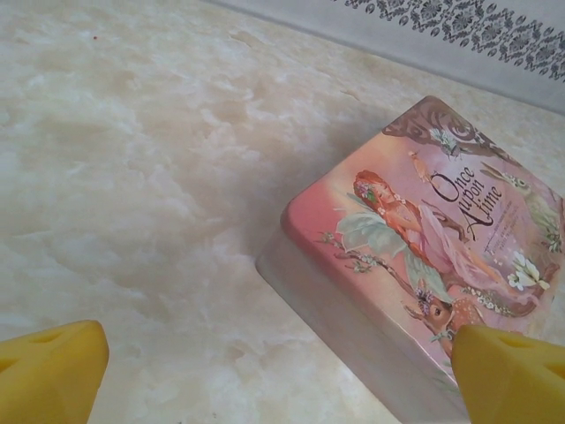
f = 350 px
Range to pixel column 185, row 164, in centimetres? 31.6
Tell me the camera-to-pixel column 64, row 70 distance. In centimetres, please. 32.9
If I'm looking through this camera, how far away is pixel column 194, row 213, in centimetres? 29.3
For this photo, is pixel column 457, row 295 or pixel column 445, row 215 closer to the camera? pixel column 457, row 295
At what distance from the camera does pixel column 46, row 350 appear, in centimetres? 7.3
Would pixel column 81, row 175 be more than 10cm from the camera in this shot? yes
